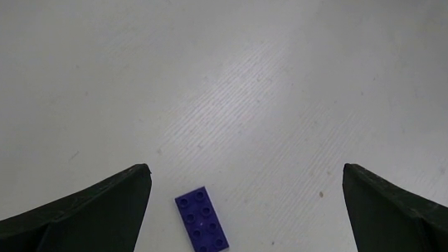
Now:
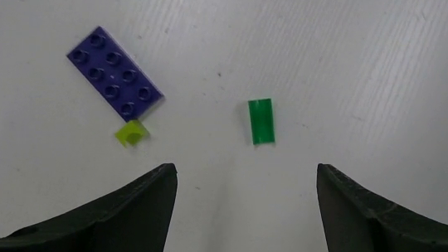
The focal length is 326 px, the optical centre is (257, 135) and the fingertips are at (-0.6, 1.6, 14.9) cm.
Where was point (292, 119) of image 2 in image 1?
out of view
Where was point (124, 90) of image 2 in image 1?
[205, 236]
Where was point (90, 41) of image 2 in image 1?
[195, 195]
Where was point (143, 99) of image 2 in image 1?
[217, 246]
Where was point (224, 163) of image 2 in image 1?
out of view
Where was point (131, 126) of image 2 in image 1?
out of view
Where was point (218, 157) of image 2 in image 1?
out of view
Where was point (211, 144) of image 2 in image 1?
out of view
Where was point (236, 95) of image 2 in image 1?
out of view
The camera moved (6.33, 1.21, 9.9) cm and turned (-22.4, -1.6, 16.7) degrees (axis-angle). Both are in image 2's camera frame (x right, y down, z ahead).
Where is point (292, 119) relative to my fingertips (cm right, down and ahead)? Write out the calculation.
In image 1: out of view, so can't triangulate
Estimated depth ~ 23.9 cm
Right of the camera = (x - centre x) * depth / focal length = (292 - 257) * 23.9 / 326 = 2.6 cm
Down from the camera = (y - centre y) * depth / focal length = (119 - 135) * 23.9 / 326 = -1.2 cm
From the fingertips = (right, down, depth) - fingertips = (2.6, -1.2, 23.9) - (-0.6, 1.6, 14.9) = (3.2, -2.8, 9.0) cm
Would the fingertips close on that exact spot? no
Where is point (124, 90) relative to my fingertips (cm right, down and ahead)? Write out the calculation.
In image 1: (205, 236)
Lens distortion: small
With the camera's turn undone = (205, 236) rotated by (22.4, 1.6, -16.7) degrees = (228, 116)
Disparity in x = 228 - 124 = 104 px
Pixels from centre = 228 - 257 = -29 px
Depth = (focal length * move right - pixels from centre * move ahead) / disparity = (326 * 6.33 - (-29) * 9.9) / 104 = (2063.58 - (-287.1)) / 104 = 2350.68 / 104 = 22.6 cm
Right of the camera = (x - centre x) * depth / focal length = (124 - 257) * 22.6 / 326 = -9.2 cm
Down from the camera = (y - centre y) * depth / focal length = (90 - 135) * 22.6 / 326 = -3.1 cm
From the fingertips = (right, down, depth) - fingertips = (-9.2, -3.1, 22.6) - (-0.6, 1.6, 14.9) = (-8.6, -4.7, 7.7) cm
Would the fingertips close on that exact spot? no
